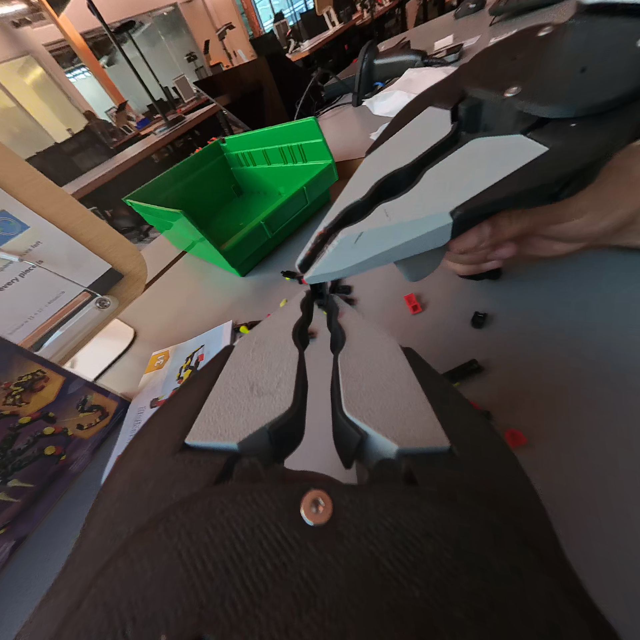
Input: Under 50 cm from the camera, the surface at (196, 364)? Answer yes or no.
Output: yes
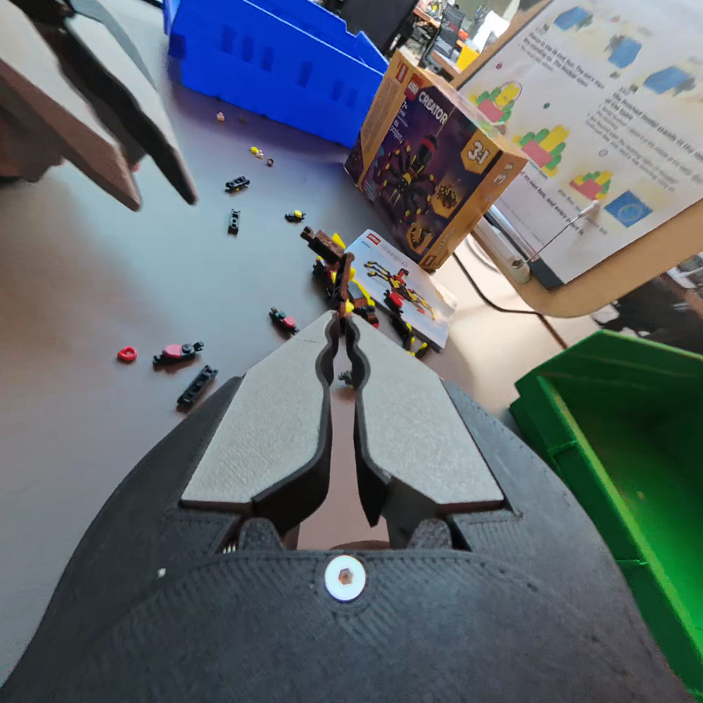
Input: Under 58 cm from the camera, the blue bin at (264, 46)? Answer yes or no.
Output: yes
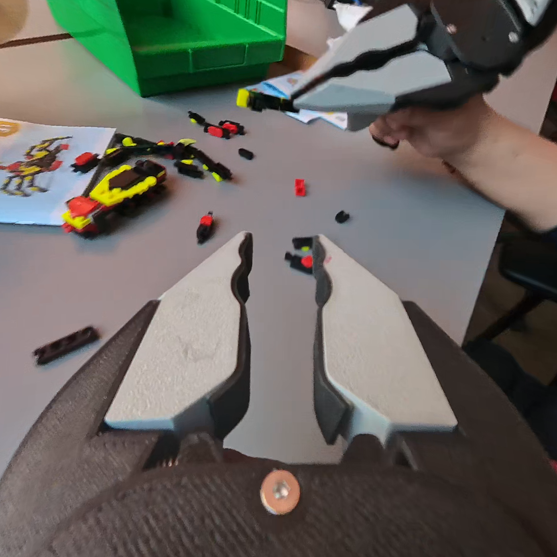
Input: Under 20 cm from the camera, the grey table at (411, 181)? Answer yes or no.
Output: no
